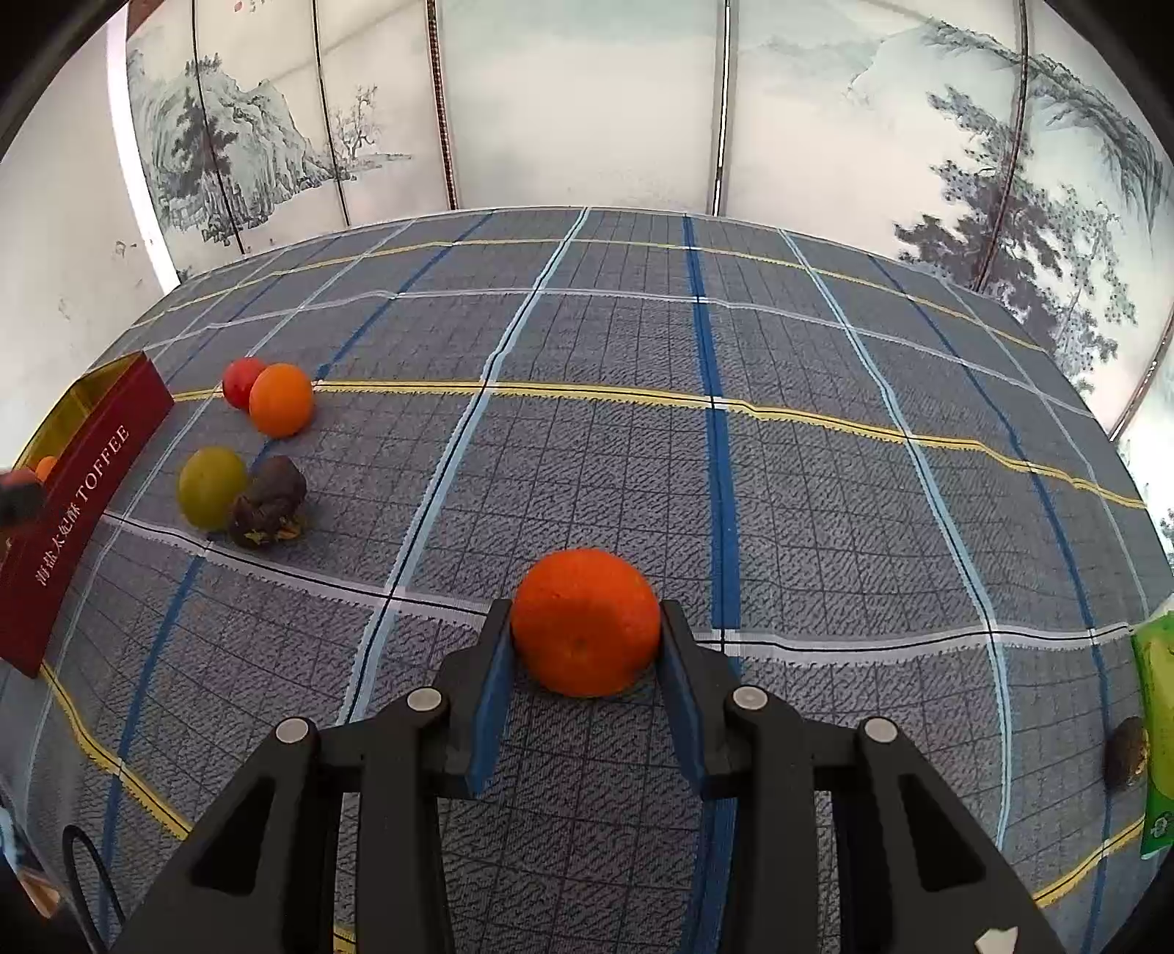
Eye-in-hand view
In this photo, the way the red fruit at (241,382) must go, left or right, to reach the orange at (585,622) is right.
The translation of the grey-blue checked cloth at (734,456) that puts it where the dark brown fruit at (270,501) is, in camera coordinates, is 170 millimeters to the left, 18 millimeters down and 39 millimeters back.
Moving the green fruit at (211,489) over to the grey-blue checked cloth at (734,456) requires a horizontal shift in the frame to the right.
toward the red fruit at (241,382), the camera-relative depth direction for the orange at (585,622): farther
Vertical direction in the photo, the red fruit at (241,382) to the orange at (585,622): down.
